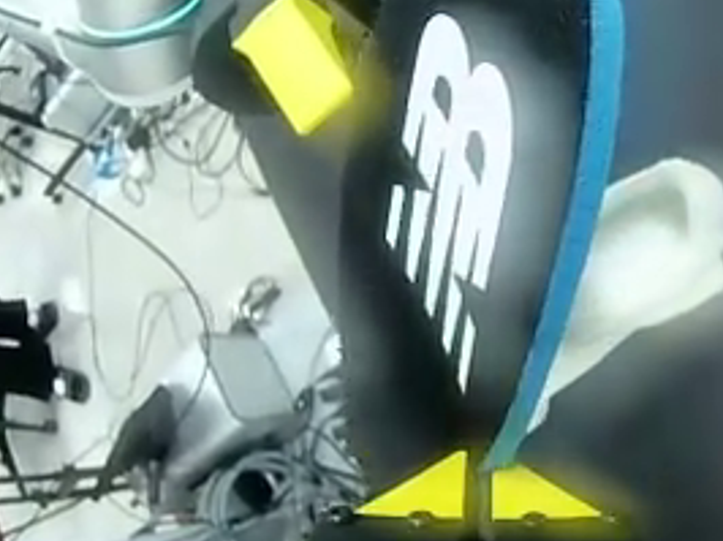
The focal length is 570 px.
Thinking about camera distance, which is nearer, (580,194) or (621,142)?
(580,194)

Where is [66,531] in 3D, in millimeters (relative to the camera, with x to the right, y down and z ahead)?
(-1277, 1057, 1986)

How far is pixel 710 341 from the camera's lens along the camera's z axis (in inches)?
13.11

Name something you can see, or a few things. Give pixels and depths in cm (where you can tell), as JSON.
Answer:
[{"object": "shoe", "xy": [656, 254], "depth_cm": 28.9}, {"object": "insole", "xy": [482, 169]}]

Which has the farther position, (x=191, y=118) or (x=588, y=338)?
(x=191, y=118)

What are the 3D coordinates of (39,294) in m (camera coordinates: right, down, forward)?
(-1.427, 0.117, 2.237)

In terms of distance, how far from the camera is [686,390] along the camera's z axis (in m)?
0.34

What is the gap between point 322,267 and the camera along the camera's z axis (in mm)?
507

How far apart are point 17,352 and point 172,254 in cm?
86.5

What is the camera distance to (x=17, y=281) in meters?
2.38

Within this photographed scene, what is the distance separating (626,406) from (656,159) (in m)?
0.18

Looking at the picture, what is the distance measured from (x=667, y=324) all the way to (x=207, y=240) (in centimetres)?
150.9

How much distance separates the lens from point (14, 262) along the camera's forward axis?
2423 mm

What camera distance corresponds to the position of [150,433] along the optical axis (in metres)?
1.16

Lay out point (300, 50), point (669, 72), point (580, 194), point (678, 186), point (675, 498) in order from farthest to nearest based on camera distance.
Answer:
point (669, 72) > point (675, 498) > point (678, 186) > point (300, 50) > point (580, 194)

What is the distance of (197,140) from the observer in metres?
1.79

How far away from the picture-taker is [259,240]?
5.199ft

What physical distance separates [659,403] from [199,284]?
4.944 ft
